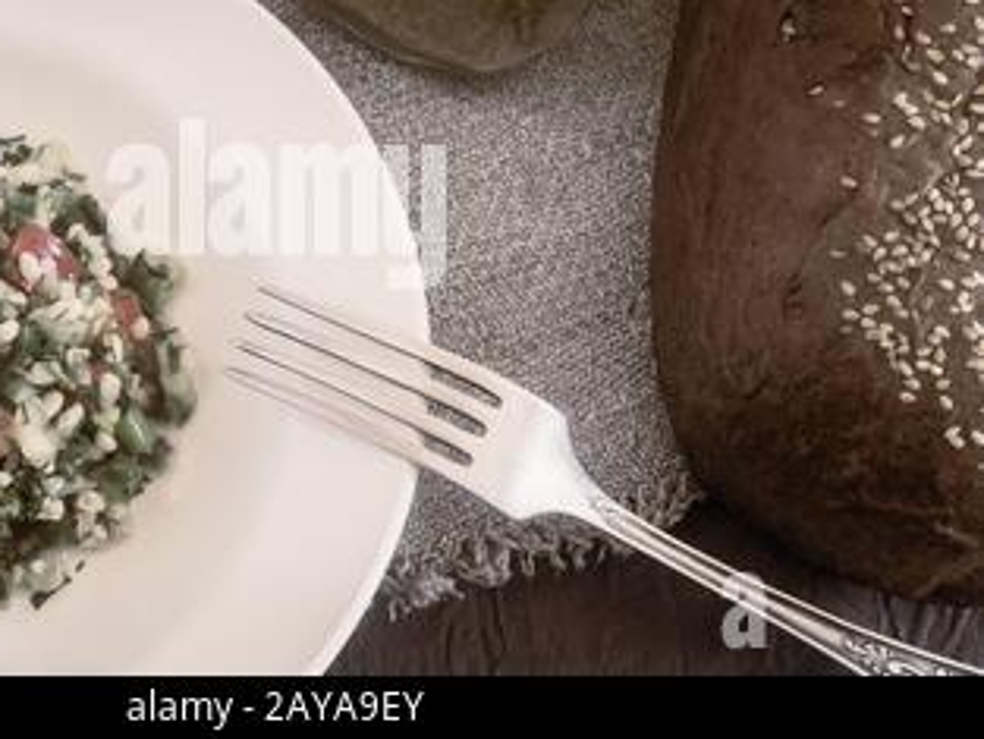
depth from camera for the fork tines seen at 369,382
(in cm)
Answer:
The z-distance from the camera to the fork tines seen at 369,382 is 59.7 centimeters.
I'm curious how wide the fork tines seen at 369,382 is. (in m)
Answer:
The fork tines seen at 369,382 measures 0.022 meters across.
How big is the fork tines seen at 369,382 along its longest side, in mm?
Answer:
The longest visible dimension of the fork tines seen at 369,382 is 53 millimeters.
